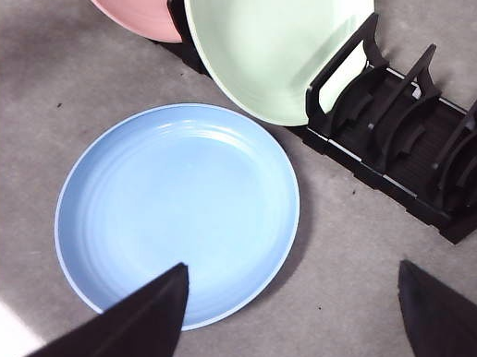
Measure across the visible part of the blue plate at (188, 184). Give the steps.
Actual size: about 19.2 cm
Edge pixels: (62, 189), (293, 236)
Apparent size = sqrt((293 - 62)^2 + (236 - 189)^2) = 236 px
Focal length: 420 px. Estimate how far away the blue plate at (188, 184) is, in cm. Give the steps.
Distance = focal length * actual size / apparent size = 420 * 19.2 / 236 = 34.2 cm
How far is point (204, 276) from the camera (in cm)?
34.2
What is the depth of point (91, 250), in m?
0.34
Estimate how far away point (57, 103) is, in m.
0.41
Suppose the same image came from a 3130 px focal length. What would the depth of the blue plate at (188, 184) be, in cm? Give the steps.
Distance = focal length * actual size / apparent size = 3130 * 19.2 / 236 = 254.6 cm
